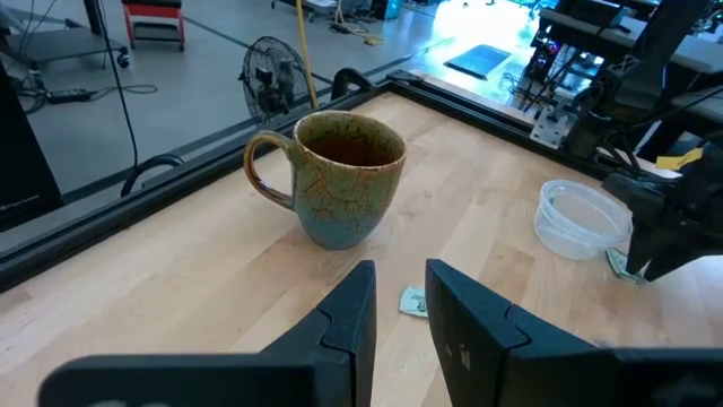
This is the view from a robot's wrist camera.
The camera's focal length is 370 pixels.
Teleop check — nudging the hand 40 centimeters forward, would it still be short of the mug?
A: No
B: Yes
A
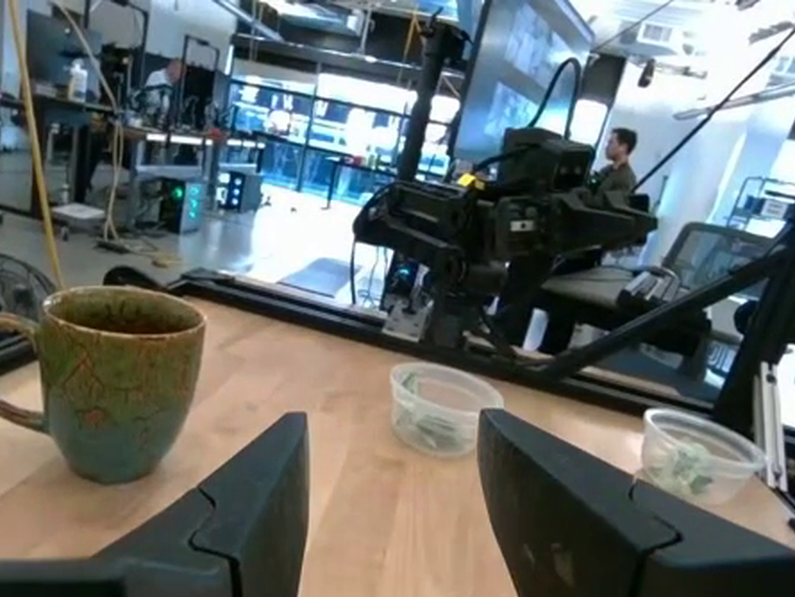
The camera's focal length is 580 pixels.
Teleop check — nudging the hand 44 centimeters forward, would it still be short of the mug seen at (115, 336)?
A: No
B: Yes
A
